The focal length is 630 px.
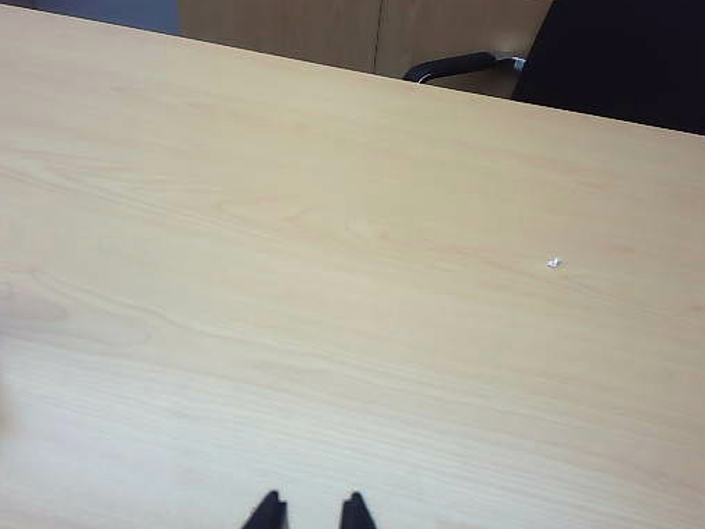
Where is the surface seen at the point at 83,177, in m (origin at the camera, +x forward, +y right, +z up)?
(0.651, -0.270, 0.087)

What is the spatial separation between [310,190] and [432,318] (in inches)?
8.81

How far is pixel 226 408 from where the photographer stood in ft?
1.419

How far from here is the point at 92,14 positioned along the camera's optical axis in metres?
2.427

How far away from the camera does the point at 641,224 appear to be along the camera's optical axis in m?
0.685

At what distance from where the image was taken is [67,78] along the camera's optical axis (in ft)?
2.760

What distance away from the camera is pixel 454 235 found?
2.072 ft

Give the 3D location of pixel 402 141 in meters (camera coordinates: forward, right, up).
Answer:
(0.792, 0.063, 0.154)

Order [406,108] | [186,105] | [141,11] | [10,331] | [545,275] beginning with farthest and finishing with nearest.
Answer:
[141,11], [406,108], [186,105], [545,275], [10,331]

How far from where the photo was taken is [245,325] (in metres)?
0.499

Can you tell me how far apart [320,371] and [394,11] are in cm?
132.1

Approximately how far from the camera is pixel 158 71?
2.932 feet

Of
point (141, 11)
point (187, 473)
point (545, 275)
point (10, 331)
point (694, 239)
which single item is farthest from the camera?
point (141, 11)

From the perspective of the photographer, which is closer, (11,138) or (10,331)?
(10,331)

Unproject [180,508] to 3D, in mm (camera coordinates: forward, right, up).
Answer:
(372, -99, -141)

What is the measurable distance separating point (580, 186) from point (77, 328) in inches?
21.93

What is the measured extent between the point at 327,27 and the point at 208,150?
3.388 ft

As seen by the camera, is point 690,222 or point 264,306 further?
point 690,222

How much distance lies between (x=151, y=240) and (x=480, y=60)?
1.136 metres

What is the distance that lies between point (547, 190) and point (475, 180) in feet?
0.278

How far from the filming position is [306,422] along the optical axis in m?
0.428

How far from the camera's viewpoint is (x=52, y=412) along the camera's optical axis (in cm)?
41.8

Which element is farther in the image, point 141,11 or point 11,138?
point 141,11
